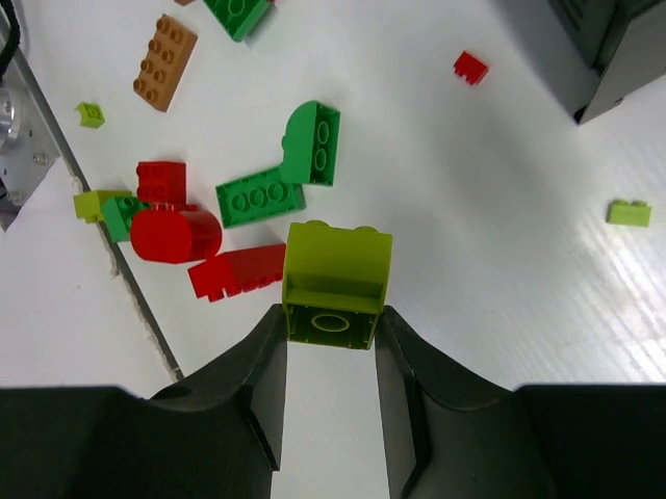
**To set a cup at the far left of the pair in the image, next to which object should it go, the yellow-green brick @ <88, 203> or the green brick @ <336, 267>?**
the yellow-green brick

**If you moved straight from the lens to each object at the same pace, which trip, to the yellow-green brick @ <88, 203> or the green brick @ <336, 267>, would be slower?**
the yellow-green brick

**Making a collage where they overlap and the real depth order is kept, which of the yellow-green brick @ <88, 203> or the green brick @ <336, 267> goes behind?**
the yellow-green brick

**From the camera's viewpoint, should the yellow-green brick @ <88, 203> be moved left or right to close the sideways gap to the green brick @ <336, 267>?**
right

